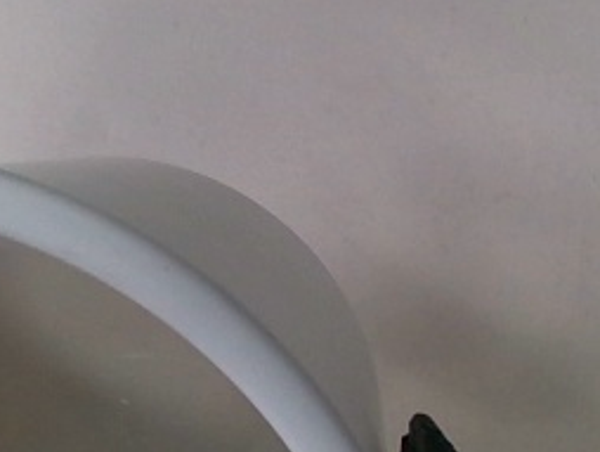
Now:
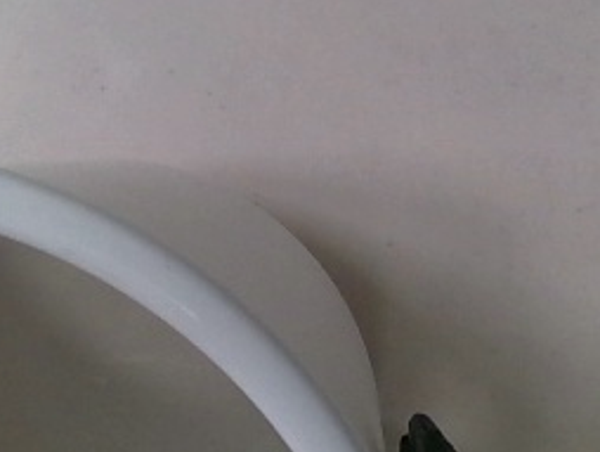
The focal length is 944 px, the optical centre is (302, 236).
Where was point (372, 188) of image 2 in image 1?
[325, 196]
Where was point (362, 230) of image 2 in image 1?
[321, 231]
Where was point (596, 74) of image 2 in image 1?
[495, 88]
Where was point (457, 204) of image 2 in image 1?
[395, 202]
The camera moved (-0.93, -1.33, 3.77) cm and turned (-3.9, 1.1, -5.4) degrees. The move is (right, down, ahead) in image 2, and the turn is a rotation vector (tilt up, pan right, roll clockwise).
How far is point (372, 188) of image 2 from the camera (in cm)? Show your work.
Match in image 1: (325, 196)
Lens distortion: small
With the camera's turn undone = (325, 196) rotated by (3.9, -1.1, 5.4) degrees = (314, 133)
Disparity in x = 314 - 372 = -58 px
Pixels from centre = 314 - 302 = 12 px
Depth = (focal length · move right - pixels from centre · move ahead) / disparity = (944 · (-0.93) - 12 · 3.77) / (-58) = (-877.92 - 45.24) / (-58) = -923.16 / (-58) = 15.9 cm
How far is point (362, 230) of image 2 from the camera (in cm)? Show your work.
Match in image 1: (321, 231)
Lens distortion: small
With the camera's turn undone = (321, 231) rotated by (3.9, -1.1, 5.4) degrees = (306, 168)
Disparity in y = 168 - 230 = -62 px
Pixels from centre = 168 - 236 = -68 px
Depth = (focal length · move down - pixels from centre · move ahead) / disparity = (944 · (-1.33) - (-68) · 3.77) / (-62) = (-1255.52 - (-256.36)) / (-62) = -999.16 / (-62) = 16.1 cm
